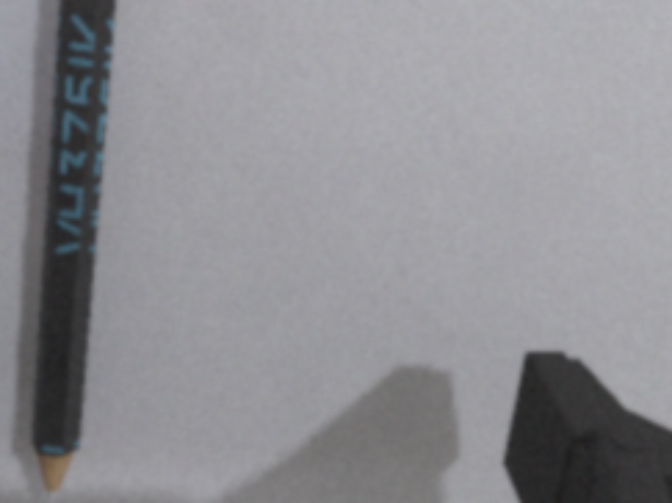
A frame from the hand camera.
> Along the camera's depth axis, how much farther is the point at 214,479 than the pencil at 81,81? [inches]
Around 1.2 in
> depth of the point at 615,106
[inches]
Around 5.4 in
> What's the depth to the point at 206,274? [inches]
Around 5.5 in
> Is the point at 297,70 less than 3 in out from the lens? Write 1 for yes and 0 for no.
0
> How far does the point at 399,150 lie from the point of view of this shot? [inches]
Around 5.4 in
> Distance of the point at 136,106 from the lens? [inches]
Around 5.1 in
> What distance is the point at 29,236 from the camera at? [inches]
Around 5.3 in
> Distance of the pencil at 81,81 relative to the point at 297,70? [inches]
Around 1.4 in
